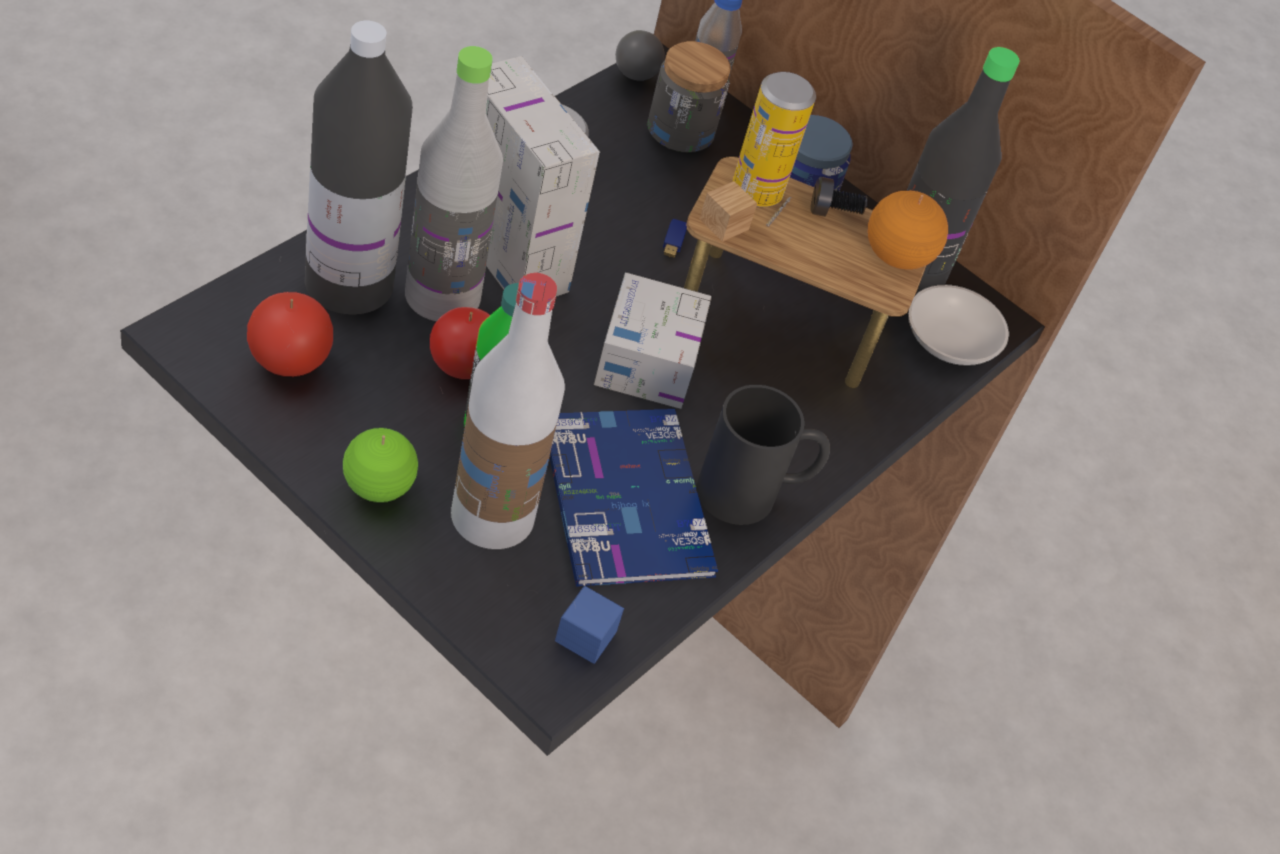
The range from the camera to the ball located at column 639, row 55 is 6.4 feet.
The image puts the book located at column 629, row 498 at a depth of 5.2 feet.
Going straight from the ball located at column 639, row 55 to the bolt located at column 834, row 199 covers 1.2 feet.
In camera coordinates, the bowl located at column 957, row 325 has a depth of 6.0 feet.
